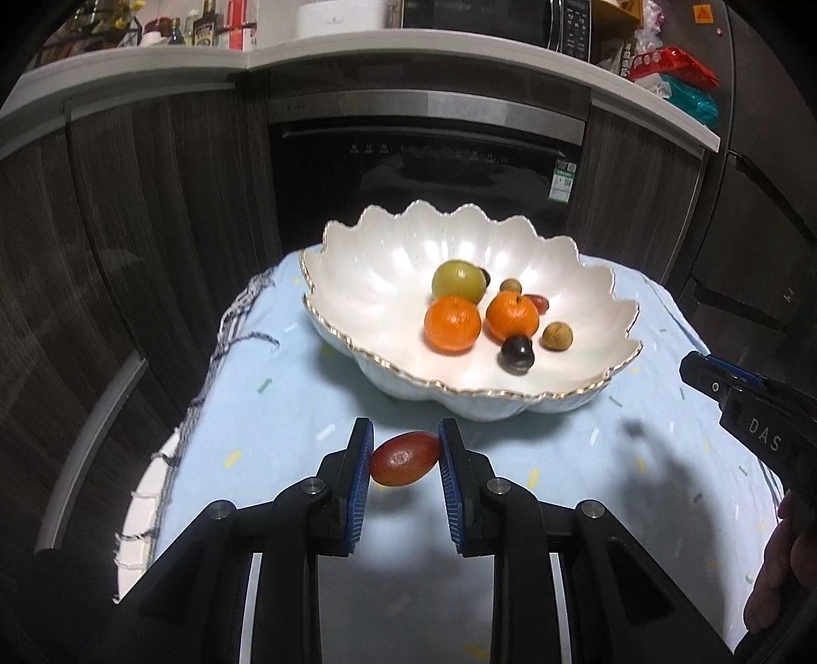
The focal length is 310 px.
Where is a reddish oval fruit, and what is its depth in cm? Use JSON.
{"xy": [406, 459], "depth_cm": 10.8}
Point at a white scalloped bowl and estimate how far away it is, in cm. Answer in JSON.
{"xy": [388, 286], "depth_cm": 30.4}
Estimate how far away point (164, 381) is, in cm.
36.1
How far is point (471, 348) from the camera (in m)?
0.253
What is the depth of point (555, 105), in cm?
37.3
